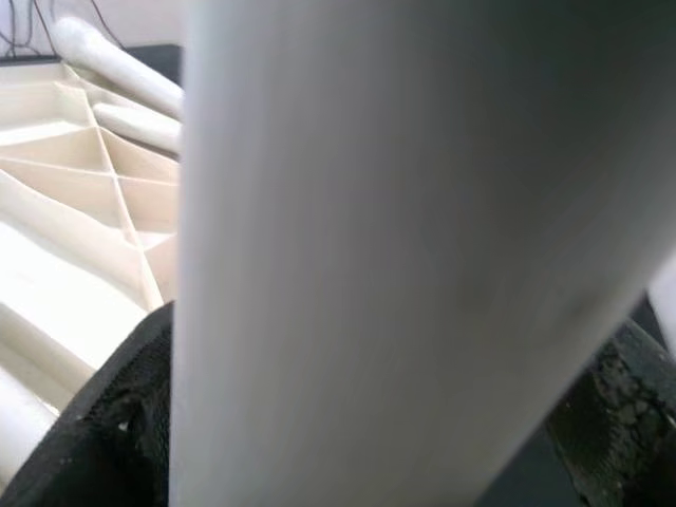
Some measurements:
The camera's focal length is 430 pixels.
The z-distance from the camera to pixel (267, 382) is 6 centimeters.
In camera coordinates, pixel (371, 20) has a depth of 5 centimeters.
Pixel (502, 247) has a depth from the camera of 5 centimeters.
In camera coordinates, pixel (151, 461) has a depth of 6 centimeters.
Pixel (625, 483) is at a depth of 6 centimeters.
